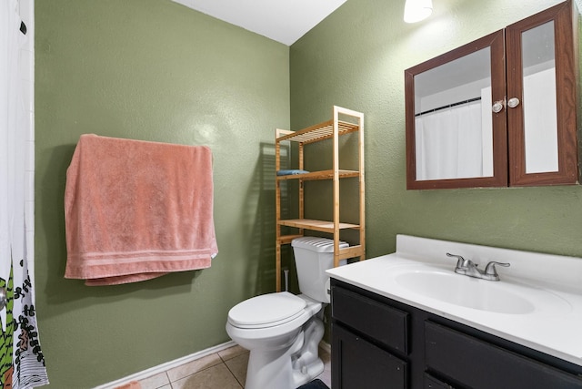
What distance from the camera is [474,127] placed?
3.47ft

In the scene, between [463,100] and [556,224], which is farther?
[463,100]

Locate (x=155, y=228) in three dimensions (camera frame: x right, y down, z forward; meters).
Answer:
(-0.80, 0.20, 1.52)

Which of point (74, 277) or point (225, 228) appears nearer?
point (74, 277)

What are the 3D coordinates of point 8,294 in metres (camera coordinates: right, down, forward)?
(-0.80, 0.28, 0.73)

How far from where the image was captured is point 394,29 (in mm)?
1417

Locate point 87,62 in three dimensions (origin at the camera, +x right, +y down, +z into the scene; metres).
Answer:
(-1.14, -0.74, 1.44)

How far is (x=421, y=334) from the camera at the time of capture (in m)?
0.80

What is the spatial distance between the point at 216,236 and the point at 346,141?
1.11 metres

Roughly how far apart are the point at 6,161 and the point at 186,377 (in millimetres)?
1516

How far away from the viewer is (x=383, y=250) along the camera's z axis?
149cm

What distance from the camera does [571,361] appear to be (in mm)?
538

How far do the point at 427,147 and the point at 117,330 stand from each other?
1976 millimetres

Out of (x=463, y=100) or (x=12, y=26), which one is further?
(x=463, y=100)

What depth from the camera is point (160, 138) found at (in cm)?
165

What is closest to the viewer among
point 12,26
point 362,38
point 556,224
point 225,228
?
point 12,26

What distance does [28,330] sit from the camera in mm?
1112

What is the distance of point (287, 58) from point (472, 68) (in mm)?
1524

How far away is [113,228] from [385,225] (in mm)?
1512

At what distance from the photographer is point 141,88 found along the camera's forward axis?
158cm

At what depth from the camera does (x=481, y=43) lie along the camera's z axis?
1008 mm

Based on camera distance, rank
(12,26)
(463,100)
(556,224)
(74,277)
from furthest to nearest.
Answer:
(74,277), (463,100), (556,224), (12,26)

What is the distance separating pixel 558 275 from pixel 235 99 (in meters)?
1.95
